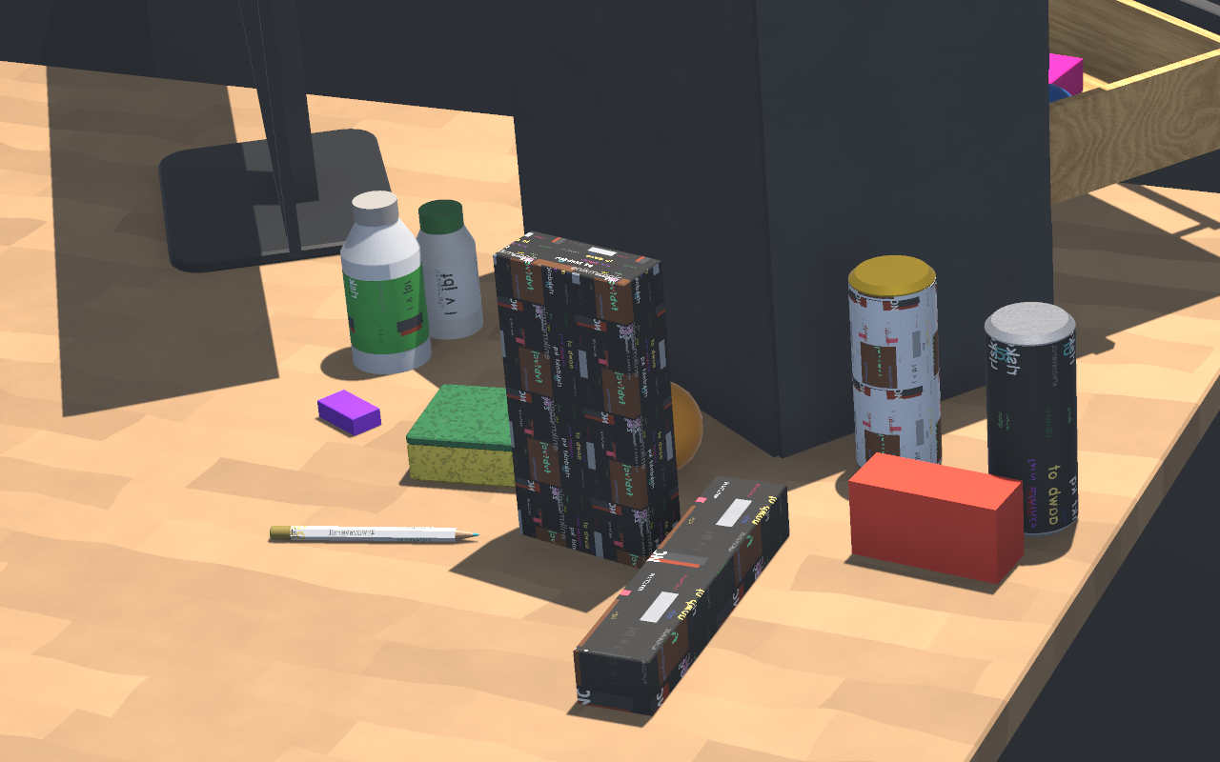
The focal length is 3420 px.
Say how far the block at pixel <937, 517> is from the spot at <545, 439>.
24cm
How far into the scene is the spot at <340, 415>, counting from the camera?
223cm
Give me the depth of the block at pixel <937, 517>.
199cm
